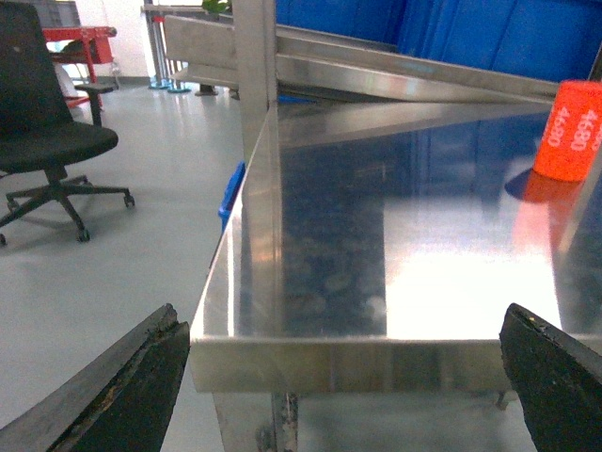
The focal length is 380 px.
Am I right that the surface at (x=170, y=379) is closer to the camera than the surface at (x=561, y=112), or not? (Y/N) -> Y
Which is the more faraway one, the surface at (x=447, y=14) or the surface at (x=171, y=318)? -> The surface at (x=447, y=14)
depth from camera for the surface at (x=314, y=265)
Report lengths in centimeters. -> ~24.9 cm
